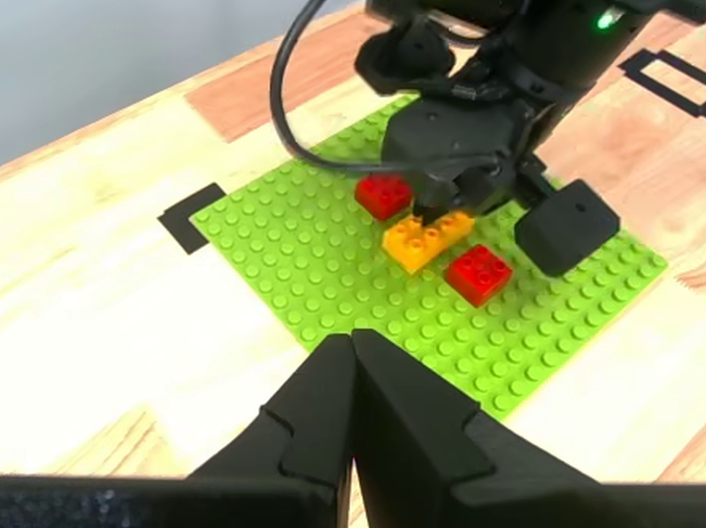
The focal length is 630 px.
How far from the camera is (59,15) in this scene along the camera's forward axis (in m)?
0.974

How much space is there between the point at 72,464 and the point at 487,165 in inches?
11.44

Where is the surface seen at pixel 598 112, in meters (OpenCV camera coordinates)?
(0.220, -0.137, 0.584)

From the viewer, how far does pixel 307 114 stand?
55.0 centimetres

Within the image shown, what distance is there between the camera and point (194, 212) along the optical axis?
474 mm

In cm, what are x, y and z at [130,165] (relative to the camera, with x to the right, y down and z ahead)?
(-18.2, -8.1, 49.7)

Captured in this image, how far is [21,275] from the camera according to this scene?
0.427 meters

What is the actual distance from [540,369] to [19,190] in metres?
0.407

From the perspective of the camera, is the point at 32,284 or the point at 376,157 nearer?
the point at 32,284

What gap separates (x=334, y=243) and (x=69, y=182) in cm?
21.9

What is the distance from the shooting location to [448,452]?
0.065 m

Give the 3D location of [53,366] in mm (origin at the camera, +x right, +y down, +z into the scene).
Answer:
(-193, 66, 391)

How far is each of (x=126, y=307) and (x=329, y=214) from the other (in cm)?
16.5

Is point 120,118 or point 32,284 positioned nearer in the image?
point 32,284

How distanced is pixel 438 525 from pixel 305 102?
527 millimetres

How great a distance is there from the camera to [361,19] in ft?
2.103

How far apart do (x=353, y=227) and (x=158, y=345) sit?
0.166 m

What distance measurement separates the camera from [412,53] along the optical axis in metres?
0.400

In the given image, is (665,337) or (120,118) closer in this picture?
(665,337)

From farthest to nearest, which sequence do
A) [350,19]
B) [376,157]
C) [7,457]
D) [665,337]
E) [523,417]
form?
[350,19]
[376,157]
[665,337]
[523,417]
[7,457]

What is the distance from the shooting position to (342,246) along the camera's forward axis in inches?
18.35

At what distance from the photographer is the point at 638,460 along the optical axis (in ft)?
1.299

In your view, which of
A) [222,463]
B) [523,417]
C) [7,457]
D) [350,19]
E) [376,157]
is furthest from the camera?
[350,19]
